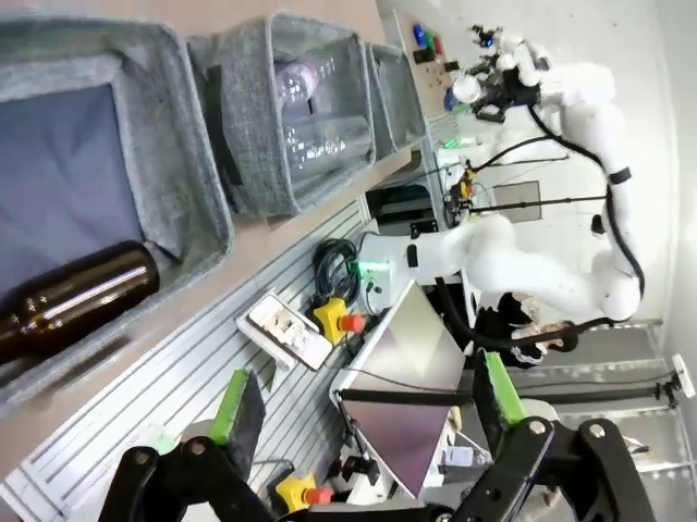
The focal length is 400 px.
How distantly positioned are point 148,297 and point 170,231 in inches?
3.73

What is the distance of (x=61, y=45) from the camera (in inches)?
8.74

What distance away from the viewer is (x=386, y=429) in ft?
2.83

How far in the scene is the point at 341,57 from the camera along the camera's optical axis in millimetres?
566

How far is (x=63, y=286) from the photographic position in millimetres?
217

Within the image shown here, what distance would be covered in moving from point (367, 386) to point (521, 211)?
6.885ft

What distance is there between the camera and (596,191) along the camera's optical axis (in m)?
2.82

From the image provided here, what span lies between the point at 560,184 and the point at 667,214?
1061mm

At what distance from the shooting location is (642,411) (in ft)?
8.38

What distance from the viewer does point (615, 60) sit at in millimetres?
2335

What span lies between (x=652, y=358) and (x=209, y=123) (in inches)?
159.46

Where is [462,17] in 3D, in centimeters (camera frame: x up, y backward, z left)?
(213.2, -281.4, -96.0)

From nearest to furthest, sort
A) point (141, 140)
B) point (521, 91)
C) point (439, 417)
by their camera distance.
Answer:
point (141, 140) → point (521, 91) → point (439, 417)

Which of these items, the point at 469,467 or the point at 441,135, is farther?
the point at 441,135

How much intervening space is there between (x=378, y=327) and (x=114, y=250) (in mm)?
791

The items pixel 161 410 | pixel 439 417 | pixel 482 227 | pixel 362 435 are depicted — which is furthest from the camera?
pixel 439 417

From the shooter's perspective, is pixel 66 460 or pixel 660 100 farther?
pixel 660 100

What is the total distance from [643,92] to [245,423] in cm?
356.5

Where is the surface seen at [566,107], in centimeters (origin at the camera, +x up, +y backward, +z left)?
(31.2, -64.6, -42.3)

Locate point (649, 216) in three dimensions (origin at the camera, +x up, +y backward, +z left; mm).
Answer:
(435, -2712, -2601)

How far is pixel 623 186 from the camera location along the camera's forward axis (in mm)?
614

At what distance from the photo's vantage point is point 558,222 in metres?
3.17

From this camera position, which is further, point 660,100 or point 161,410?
point 660,100
